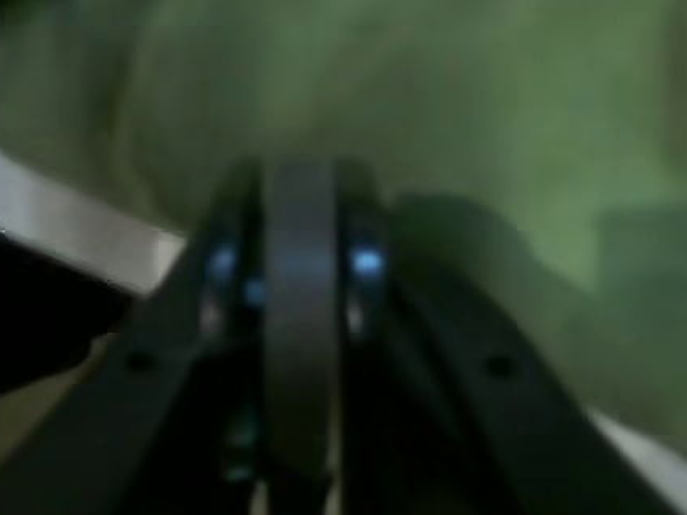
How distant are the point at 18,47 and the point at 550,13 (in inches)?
6.20

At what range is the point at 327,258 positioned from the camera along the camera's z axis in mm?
94

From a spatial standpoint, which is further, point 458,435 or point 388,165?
point 388,165

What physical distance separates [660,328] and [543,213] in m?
0.03

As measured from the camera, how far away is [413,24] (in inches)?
7.55

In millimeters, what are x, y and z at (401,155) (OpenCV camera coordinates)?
(13, -23, 202)

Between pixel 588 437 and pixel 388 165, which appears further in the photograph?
pixel 388 165

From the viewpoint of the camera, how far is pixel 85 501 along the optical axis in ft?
0.22

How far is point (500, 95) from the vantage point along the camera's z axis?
18.7cm

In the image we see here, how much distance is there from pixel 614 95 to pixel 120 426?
0.436 ft

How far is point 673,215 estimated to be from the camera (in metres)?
0.17

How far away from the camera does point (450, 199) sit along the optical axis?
198 mm

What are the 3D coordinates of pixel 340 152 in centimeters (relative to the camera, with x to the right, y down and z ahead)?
(-0.1, -2.5, 21.0)

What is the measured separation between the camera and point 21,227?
11.39 inches

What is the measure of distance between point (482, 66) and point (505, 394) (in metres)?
0.12

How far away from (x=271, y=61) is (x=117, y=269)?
9.1 centimetres

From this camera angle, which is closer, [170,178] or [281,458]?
[281,458]

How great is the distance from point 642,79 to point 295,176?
95 mm

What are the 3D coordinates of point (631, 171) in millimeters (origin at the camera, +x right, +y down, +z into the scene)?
(57, -17, 178)

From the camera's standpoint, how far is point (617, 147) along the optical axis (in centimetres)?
17.8

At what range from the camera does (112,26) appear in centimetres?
23.3
